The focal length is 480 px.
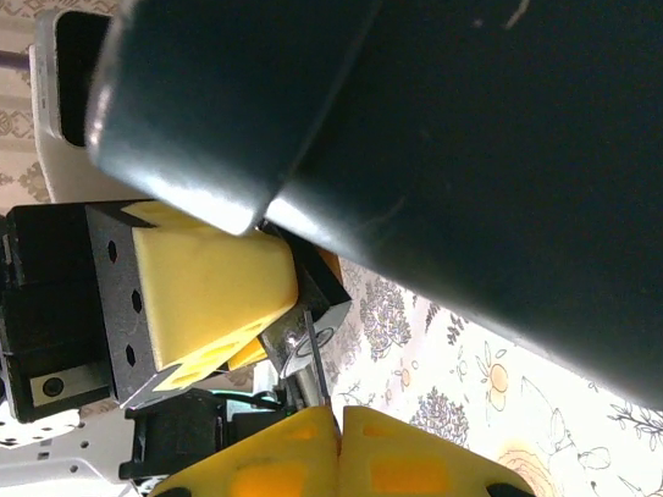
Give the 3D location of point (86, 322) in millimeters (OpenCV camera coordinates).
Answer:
(-78, 24, 150)

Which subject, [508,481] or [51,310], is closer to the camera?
[508,481]

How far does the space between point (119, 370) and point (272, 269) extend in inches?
2.38

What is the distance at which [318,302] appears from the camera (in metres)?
0.111

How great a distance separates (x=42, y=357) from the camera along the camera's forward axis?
147 millimetres

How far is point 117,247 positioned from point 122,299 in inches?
0.55

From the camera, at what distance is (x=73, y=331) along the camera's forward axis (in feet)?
0.485

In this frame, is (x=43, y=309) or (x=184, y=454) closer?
(x=43, y=309)

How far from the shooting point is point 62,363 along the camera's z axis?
0.151m

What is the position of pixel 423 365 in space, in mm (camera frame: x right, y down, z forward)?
(46, 59, 239)

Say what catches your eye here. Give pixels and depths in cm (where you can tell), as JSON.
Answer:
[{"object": "key", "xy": [318, 370]}, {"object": "tiny dark padlock", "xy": [326, 297], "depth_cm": 11.0}, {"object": "blue swirly tin", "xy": [487, 128]}]

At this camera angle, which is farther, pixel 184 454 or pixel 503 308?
pixel 184 454

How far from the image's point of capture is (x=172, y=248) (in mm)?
111

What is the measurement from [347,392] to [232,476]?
28.8 centimetres

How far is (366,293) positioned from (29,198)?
52.7cm

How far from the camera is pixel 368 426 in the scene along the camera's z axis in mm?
81

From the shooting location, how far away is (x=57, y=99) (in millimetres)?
152

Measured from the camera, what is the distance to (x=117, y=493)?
1.244 feet
